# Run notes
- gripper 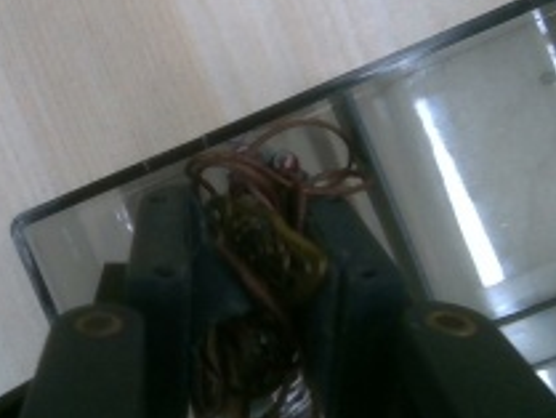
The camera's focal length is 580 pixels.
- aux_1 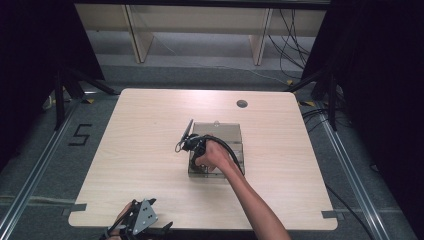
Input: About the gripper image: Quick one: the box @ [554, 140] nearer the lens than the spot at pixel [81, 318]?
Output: No
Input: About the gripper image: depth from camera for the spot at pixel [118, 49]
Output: 0.13m
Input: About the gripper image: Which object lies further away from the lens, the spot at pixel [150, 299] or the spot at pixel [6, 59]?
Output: The spot at pixel [6, 59]
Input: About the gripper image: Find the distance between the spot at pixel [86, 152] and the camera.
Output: 0.13m
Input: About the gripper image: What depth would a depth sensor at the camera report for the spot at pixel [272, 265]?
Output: 0.09m
